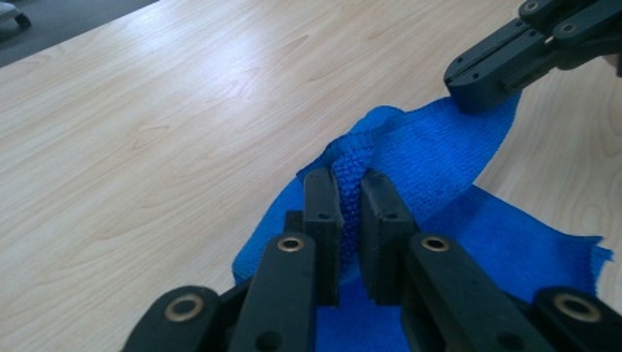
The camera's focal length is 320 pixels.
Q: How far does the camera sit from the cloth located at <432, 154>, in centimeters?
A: 13 centimeters
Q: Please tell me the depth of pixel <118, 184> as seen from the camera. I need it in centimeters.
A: 22 centimeters
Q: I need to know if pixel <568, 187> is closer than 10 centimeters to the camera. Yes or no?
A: no
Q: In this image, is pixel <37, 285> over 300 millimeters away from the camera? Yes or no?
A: no
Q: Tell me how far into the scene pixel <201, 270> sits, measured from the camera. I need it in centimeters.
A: 18 centimeters
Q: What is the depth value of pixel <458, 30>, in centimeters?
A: 34 centimeters
